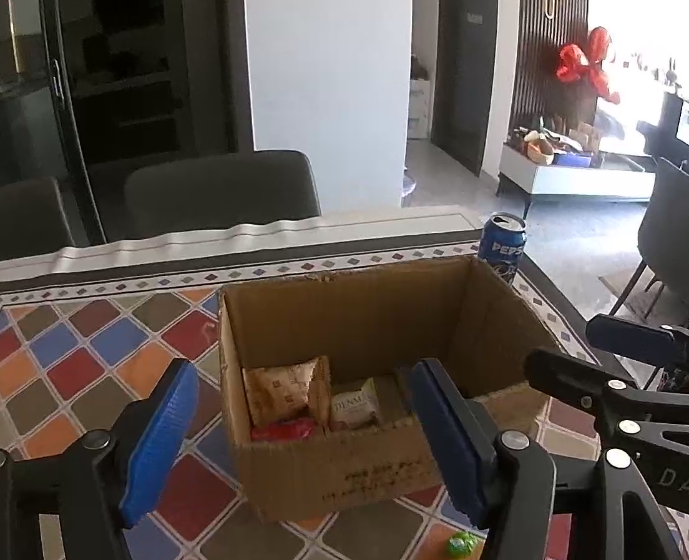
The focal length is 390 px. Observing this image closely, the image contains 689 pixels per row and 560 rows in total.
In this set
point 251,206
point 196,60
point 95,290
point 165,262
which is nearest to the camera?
point 95,290

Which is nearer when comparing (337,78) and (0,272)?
(0,272)

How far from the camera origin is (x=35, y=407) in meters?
0.33

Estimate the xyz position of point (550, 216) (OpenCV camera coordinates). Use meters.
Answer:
(1.432, -0.415, 2.352)

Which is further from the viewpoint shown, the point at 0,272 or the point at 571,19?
the point at 571,19

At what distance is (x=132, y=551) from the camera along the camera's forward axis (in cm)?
23.3

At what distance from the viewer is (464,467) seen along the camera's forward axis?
0.08 meters

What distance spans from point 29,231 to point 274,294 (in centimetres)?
71.4

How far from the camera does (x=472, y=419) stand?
8.7cm

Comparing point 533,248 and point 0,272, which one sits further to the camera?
point 533,248

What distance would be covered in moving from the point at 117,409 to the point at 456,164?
10.317 feet

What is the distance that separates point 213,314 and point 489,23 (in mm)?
2955

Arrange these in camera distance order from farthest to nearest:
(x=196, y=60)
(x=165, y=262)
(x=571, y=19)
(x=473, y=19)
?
(x=473, y=19), (x=571, y=19), (x=196, y=60), (x=165, y=262)

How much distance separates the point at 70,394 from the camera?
35.4 centimetres

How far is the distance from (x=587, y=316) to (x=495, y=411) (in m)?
1.73

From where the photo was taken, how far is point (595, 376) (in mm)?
118

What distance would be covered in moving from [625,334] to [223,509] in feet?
1.07

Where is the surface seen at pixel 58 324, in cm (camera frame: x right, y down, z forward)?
(-41.2, 7.0, 44.2)

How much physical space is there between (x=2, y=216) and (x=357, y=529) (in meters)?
0.91

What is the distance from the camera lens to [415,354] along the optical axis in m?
0.40

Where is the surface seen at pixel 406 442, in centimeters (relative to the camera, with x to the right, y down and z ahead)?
(3.9, 9.8, 21.6)

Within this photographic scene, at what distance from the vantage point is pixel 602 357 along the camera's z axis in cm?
43.1

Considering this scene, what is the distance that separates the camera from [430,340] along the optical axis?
391mm
